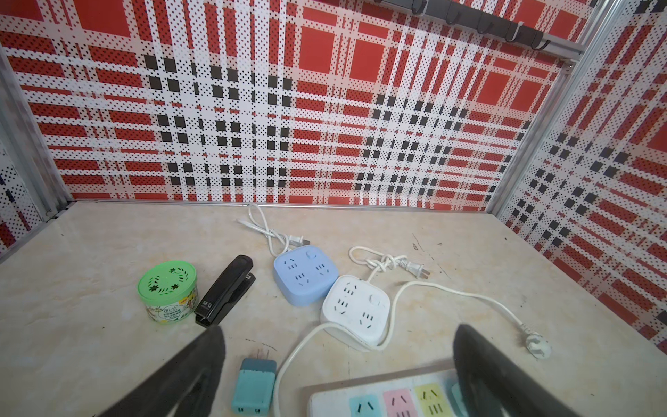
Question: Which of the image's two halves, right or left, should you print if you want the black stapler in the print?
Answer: left

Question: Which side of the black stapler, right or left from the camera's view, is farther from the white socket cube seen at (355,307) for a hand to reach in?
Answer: left

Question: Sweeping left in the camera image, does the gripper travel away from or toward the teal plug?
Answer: toward

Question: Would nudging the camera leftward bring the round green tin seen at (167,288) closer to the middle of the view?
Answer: yes

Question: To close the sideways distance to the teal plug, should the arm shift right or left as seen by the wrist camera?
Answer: left

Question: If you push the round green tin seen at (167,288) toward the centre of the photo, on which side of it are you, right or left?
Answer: left

